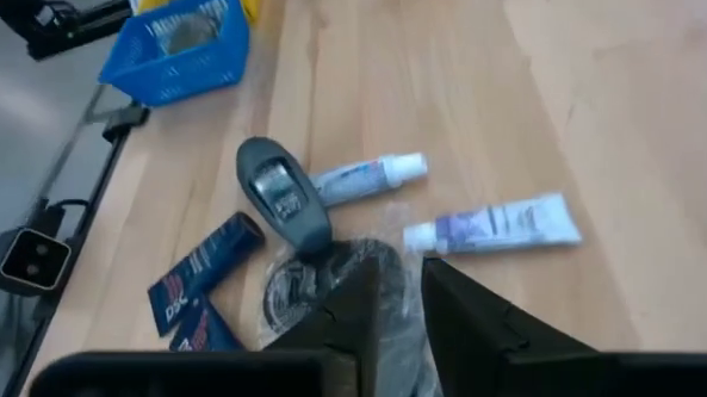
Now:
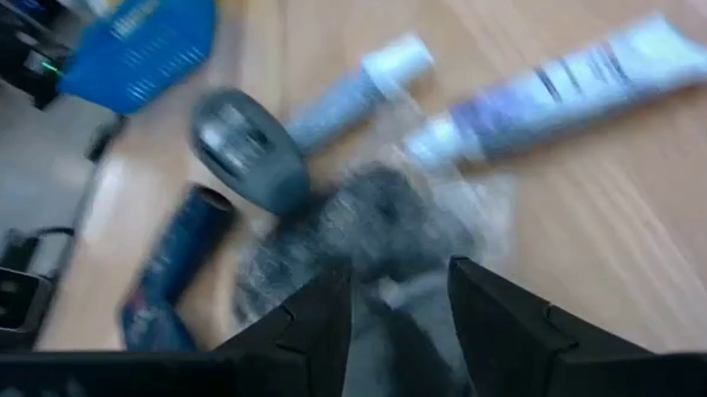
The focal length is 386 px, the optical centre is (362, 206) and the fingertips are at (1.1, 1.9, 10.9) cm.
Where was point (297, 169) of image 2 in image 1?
[322, 224]
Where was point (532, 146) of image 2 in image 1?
[474, 256]
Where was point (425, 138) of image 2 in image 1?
[416, 231]
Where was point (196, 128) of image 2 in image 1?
[243, 166]
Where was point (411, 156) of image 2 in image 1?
[404, 239]
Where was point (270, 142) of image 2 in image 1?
[305, 199]
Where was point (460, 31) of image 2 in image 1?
[449, 154]
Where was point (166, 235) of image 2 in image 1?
[209, 244]
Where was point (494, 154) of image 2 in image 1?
[453, 253]
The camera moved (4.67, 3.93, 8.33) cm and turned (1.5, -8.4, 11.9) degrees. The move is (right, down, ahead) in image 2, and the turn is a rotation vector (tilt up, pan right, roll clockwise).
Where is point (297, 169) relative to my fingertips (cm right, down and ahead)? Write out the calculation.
Match in image 1: (322, 224)
Lens distortion: small
With the camera's turn undone = (322, 224) rotated by (-1.5, 8.4, -11.9) degrees = (384, 236)
Disparity in x = 384 - 297 = 87 px
Pixels from centre = 384 - 362 = 22 px
Depth = (focal length × move right - pixels from centre × move ahead) / disparity = (386 × 4.67 - 22 × 8.33) / 87 = (1802.62 - 183.26) / 87 = 1619.36 / 87 = 18.6 cm
Right of the camera = (x - centre x) × depth / focal length = (297 - 362) × 18.6 / 386 = -3.1 cm
Down from the camera = (y - centre y) × depth / focal length = (169 - 206) × 18.6 / 386 = -1.8 cm
From the fingertips = (right, down, depth) - fingertips = (-3.1, -1.8, 18.6) - (1.1, 1.9, 10.9) = (-4.2, -3.7, 7.7) cm
Is that point where the fingertips would close? no
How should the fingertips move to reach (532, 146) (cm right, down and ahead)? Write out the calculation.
Match in image 1: (474, 256)
Lens distortion: small
With the camera's turn undone = (474, 256) rotated by (-1.5, 8.4, -11.9) degrees = (548, 238)
Disparity in y = 238 - 146 = 92 px
Pixels from centre = 238 - 206 = 32 px
Depth = (focal length × move down - pixels from centre × move ahead) / disparity = (386 × 3.93 - 32 × 8.33) / 92 = (1516.98 - 266.56) / 92 = 1250.42 / 92 = 13.6 cm
Right of the camera = (x - centre x) × depth / focal length = (532 - 362) × 13.6 / 386 = 6.0 cm
Down from the camera = (y - centre y) × depth / focal length = (146 - 206) × 13.6 / 386 = -2.1 cm
From the fingertips = (right, down, depth) - fingertips = (6.0, -2.1, 13.6) - (1.1, 1.9, 10.9) = (4.9, -4.0, 2.7) cm
Is that point where the fingertips would close? no
